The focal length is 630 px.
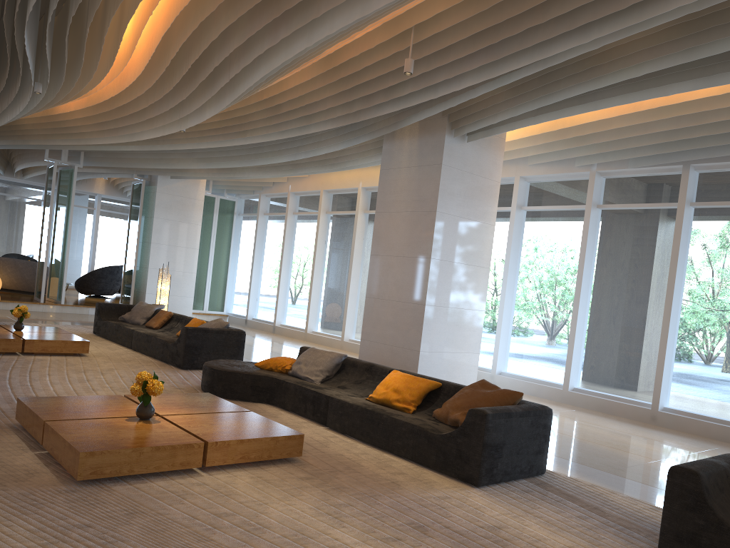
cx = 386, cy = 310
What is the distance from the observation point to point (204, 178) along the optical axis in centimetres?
1504

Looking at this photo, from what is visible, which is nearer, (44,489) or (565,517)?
(44,489)

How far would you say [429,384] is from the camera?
5.87m

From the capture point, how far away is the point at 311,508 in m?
3.85

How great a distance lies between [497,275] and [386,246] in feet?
8.76

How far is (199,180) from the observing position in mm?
16150

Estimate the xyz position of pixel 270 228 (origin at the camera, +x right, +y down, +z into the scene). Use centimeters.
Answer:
(-304, -213, 1649)

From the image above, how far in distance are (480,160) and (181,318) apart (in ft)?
17.5

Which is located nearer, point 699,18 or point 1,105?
point 699,18

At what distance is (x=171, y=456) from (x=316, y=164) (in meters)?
8.80

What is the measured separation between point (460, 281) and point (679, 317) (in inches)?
118

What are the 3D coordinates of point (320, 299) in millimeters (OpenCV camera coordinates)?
(-1542, -260, 14667)

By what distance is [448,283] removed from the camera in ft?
28.4

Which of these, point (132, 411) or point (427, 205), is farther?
point (427, 205)

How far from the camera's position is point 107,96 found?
10.2 m

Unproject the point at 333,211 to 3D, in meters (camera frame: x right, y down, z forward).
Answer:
(-1.20, -2.25, 14.37)

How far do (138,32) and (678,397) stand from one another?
326 inches

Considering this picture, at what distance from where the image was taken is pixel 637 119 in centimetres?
798

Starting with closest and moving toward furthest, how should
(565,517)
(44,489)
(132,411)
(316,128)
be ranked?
(44,489) < (565,517) < (132,411) < (316,128)

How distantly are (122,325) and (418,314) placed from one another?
4987mm

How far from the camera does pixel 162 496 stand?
3.75 m

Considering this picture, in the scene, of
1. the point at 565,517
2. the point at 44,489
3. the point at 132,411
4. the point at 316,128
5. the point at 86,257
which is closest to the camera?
the point at 44,489

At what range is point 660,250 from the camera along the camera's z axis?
28.9ft
